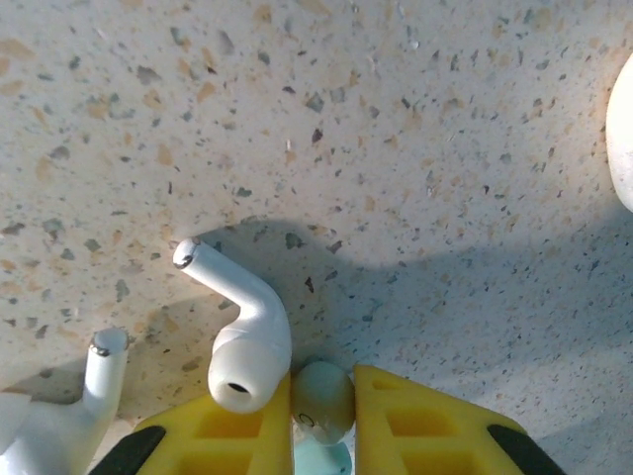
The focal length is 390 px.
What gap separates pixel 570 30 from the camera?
0.081 metres

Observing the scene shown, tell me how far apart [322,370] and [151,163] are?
5.7 centimetres

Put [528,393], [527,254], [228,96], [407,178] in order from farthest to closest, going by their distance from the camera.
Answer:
[528,393]
[527,254]
[407,178]
[228,96]

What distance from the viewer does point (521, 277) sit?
0.377 ft

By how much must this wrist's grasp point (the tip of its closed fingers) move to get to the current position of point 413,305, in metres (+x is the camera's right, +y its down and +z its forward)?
(0.024, -0.018, 0.008)

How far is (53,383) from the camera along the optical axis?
0.071 metres

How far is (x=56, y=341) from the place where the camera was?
6.7 centimetres

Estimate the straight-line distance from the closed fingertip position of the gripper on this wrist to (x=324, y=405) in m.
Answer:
0.009

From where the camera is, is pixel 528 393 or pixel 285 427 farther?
pixel 528 393

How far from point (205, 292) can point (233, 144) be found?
2.9 cm

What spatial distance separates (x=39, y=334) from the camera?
0.216ft

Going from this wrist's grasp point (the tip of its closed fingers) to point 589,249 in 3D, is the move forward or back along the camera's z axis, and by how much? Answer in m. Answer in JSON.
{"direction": "forward", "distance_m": 0.030}

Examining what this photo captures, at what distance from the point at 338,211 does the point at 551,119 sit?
0.188ft

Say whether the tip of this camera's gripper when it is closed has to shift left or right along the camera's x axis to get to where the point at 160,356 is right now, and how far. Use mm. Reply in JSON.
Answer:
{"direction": "left", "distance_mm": 33}

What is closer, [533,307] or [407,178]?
[407,178]

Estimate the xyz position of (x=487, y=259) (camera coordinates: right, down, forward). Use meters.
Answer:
(0.046, 0.005, 0.105)

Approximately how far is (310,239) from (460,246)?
0.138ft

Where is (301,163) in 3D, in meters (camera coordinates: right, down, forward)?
(-0.003, -0.014, 0.071)

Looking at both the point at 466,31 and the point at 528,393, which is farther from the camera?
the point at 528,393

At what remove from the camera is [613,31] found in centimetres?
8.6

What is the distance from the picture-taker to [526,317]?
4.97 inches

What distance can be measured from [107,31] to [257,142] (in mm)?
26

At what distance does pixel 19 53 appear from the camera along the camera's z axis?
4.9cm

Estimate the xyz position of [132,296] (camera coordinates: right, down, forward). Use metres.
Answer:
(-0.033, 0.010, 0.069)

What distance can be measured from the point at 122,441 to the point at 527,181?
0.103 meters

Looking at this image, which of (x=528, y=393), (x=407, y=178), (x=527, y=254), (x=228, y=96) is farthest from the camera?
(x=528, y=393)

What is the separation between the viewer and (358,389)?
77 mm
